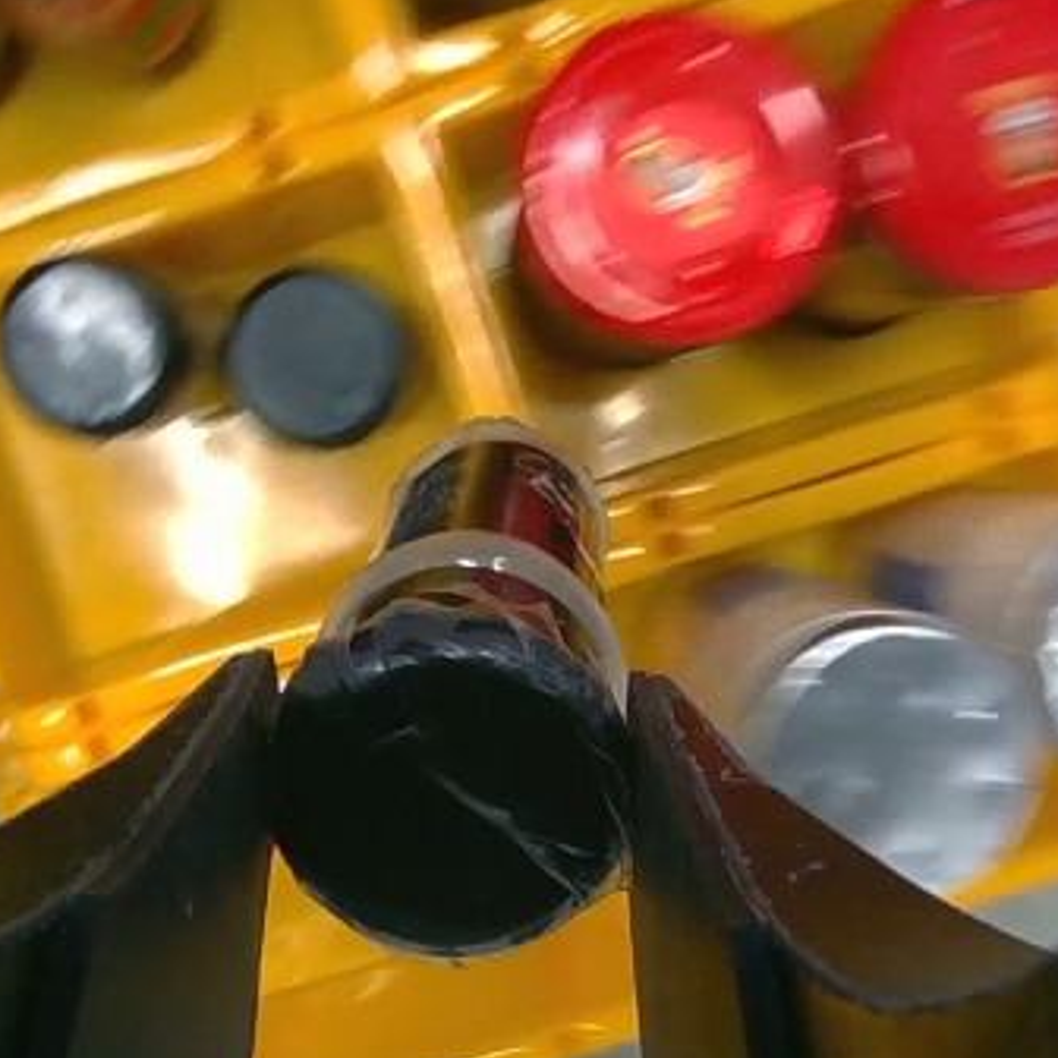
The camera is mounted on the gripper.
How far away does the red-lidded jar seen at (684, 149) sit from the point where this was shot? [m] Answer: 0.243 m
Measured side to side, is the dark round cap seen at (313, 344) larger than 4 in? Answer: no
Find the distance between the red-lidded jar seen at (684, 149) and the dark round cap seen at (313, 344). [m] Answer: 0.089 m
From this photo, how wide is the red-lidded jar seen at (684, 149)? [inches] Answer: 2.5 in
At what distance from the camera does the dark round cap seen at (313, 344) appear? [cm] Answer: 26.9 cm
